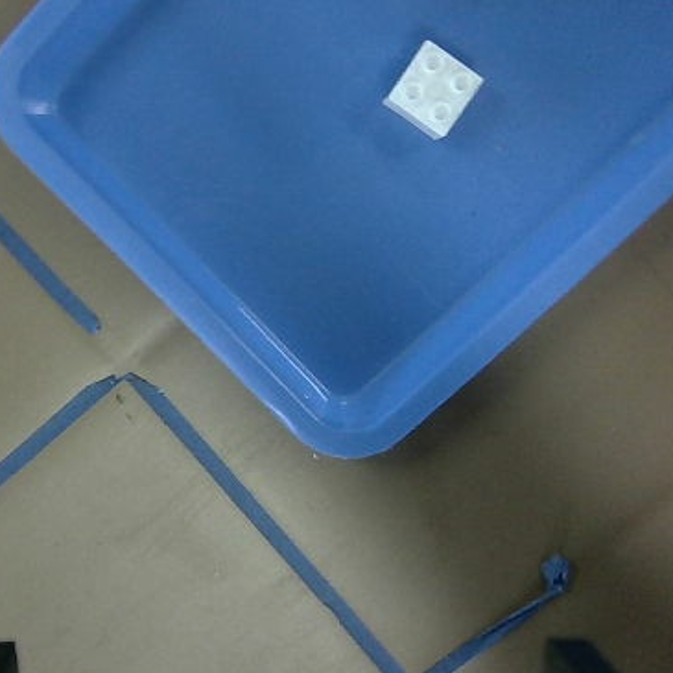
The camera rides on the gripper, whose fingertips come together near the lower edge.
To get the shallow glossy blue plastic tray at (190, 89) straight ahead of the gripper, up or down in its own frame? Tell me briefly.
You'd move up.
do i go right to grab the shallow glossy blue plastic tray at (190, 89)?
No.
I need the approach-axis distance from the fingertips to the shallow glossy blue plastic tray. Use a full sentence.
Counting only the direction the gripper points, the shallow glossy blue plastic tray is ahead of the jaw tips by 284 mm.
